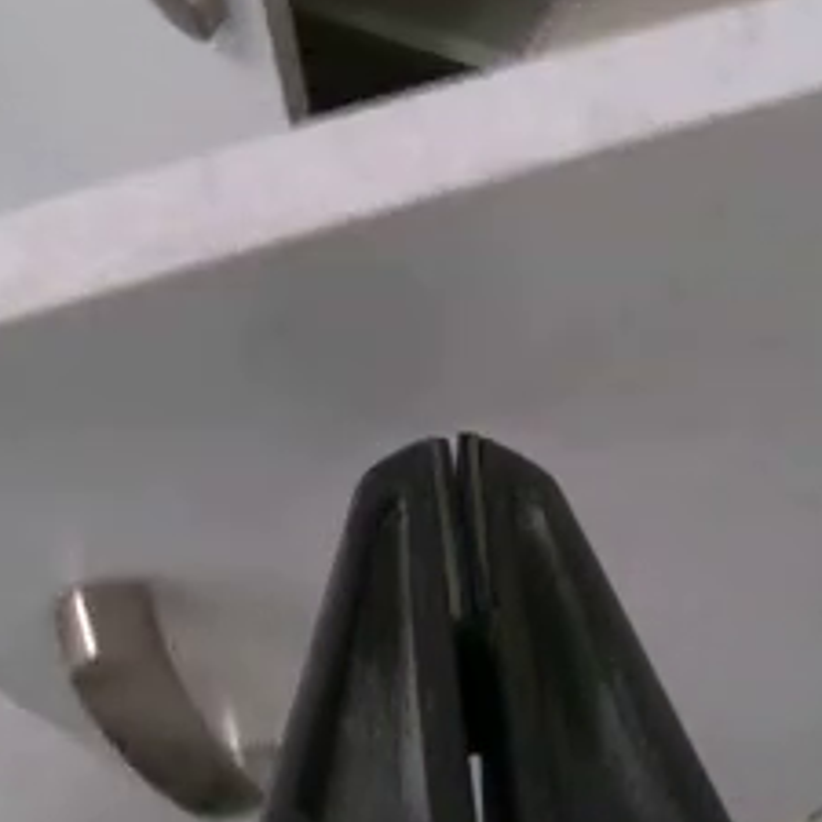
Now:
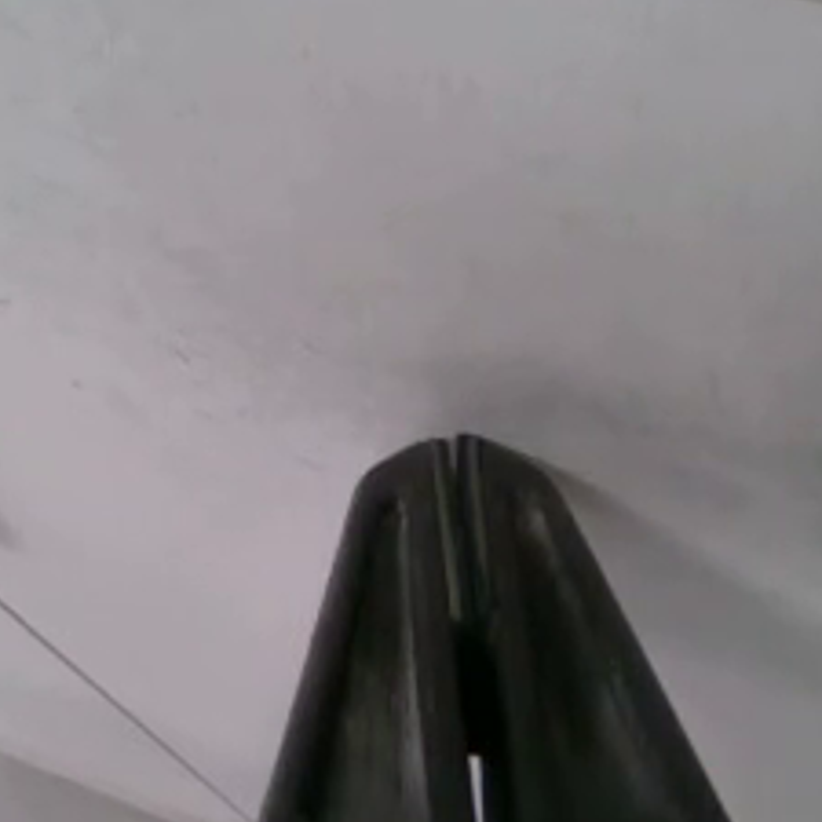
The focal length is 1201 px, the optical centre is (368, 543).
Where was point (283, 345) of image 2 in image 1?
out of view
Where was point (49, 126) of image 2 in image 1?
out of view
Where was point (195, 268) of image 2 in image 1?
out of view
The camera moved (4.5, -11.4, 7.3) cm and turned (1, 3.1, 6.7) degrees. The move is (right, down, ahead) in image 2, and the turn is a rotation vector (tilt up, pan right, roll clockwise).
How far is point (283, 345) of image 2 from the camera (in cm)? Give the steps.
In image 1: out of view, so can't triangulate
Estimated depth ≈ 15.6 cm
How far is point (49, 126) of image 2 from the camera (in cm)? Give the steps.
In image 1: out of view, so can't triangulate
Estimated depth ≈ 13.1 cm
